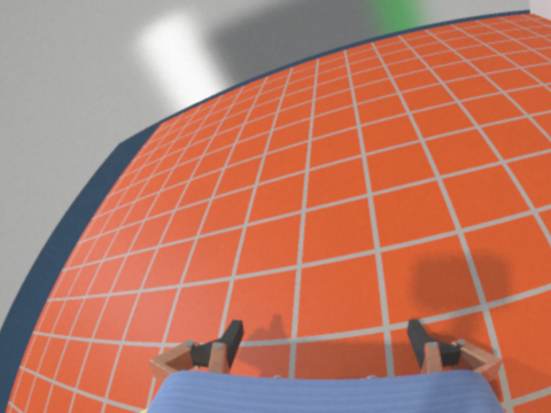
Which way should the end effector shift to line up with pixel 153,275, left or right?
Left.
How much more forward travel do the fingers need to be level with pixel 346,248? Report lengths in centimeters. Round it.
7 cm.
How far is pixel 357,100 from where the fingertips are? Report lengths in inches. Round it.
12 in.
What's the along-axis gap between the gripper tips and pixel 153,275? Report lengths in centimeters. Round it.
12 cm.
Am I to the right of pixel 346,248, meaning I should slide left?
Nope.
